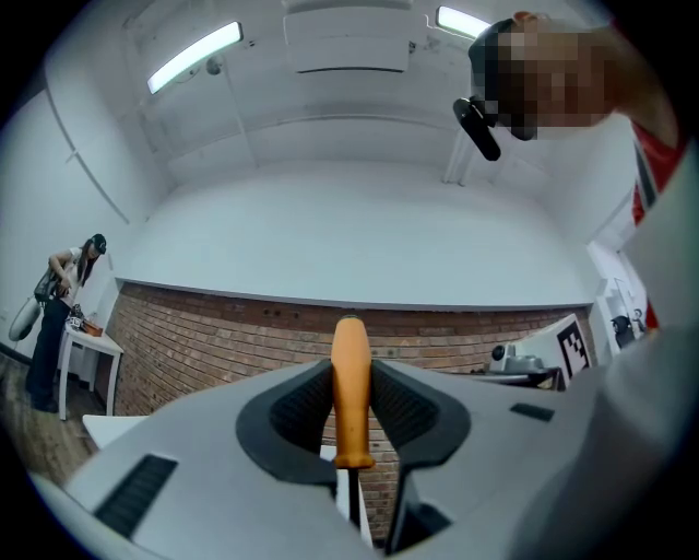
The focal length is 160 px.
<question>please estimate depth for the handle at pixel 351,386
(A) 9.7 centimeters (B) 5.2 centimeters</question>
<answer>A</answer>
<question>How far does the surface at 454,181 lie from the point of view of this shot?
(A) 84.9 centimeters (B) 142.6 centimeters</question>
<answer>B</answer>
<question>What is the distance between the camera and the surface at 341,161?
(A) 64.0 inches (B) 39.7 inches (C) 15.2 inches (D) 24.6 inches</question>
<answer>A</answer>
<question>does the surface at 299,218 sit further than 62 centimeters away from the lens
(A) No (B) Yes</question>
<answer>B</answer>
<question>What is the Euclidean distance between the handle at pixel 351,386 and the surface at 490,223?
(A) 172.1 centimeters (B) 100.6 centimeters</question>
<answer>A</answer>
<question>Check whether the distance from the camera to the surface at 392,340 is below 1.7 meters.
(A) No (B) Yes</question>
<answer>B</answer>
